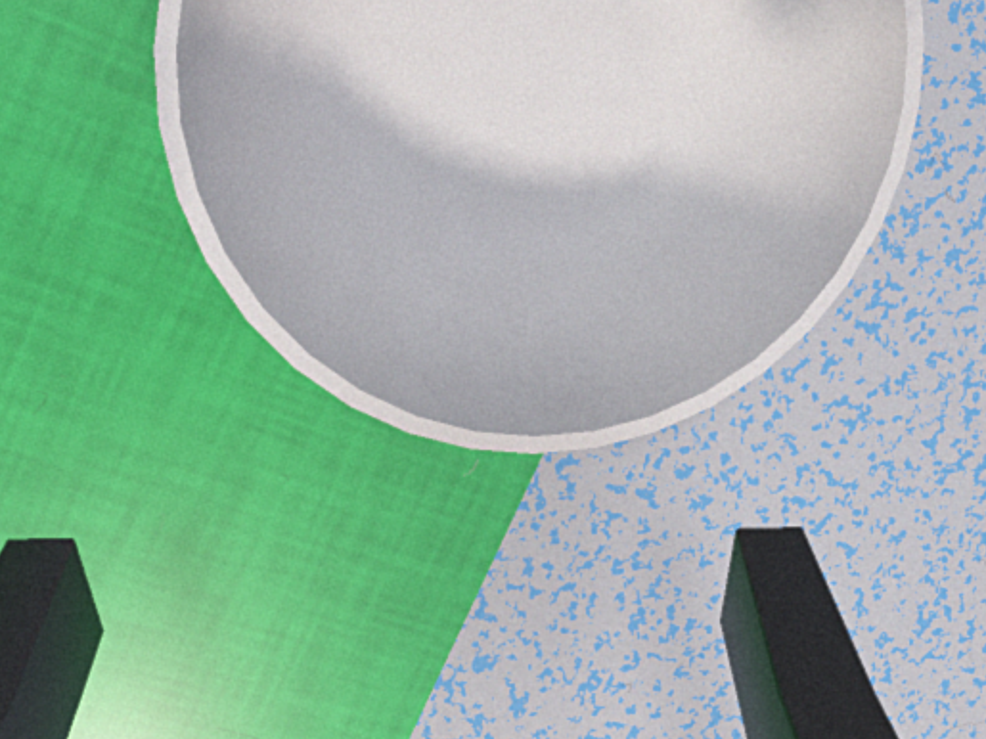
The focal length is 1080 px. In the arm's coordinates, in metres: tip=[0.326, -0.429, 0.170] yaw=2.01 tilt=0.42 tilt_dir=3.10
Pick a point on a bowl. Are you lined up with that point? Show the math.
Bowl: pixel (538, 66)
Spot straight below the gripper: (355, 389)
Gap right in the picture ~ 0.036 m
Gap up in the picture ~ 0.063 m
Picture right, in the arm's axes = (cos(yaw), sin(yaw)) = (cos(2.01), sin(2.01)) = (-0.425, 0.905)
Picture up, in the arm's axes = (-sin(yaw), cos(yaw)) = (-0.905, -0.425)
Move = gap right * picture right + gap up * picture up = 0.036 * (-0.425, 0.905) + 0.063 * (-0.905, -0.425) = (-0.072, 0.006) m
Goal = tip + move = (0.326, -0.429) + (-0.072, 0.006) = (0.254, -0.423) m
Length of the move = sqrt((-0.072)**2 + 0.006**2) = 0.072 m
Lined up (within 0.02 m)? 0.072 >= 0.02, so no
